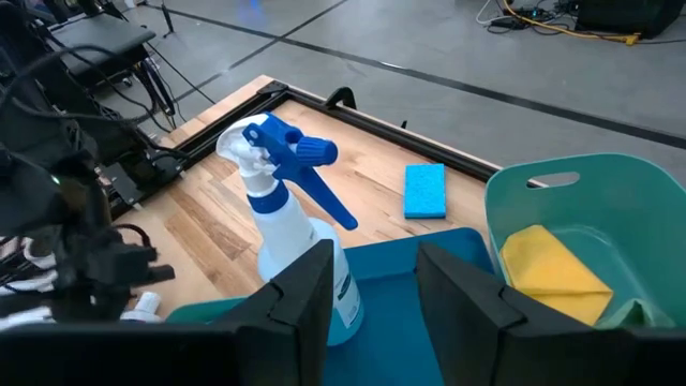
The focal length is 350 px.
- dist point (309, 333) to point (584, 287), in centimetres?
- Just about 45.6 cm.
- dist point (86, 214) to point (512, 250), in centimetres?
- Just about 51.3 cm.
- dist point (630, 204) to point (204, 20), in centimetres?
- Just about 493.4 cm.
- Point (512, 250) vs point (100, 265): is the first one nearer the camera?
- No.
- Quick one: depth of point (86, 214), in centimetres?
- About 38.2 cm.
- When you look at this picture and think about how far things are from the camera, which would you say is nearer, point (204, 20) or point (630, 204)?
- The nearer one is point (630, 204).
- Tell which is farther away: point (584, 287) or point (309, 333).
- Farther: point (584, 287)
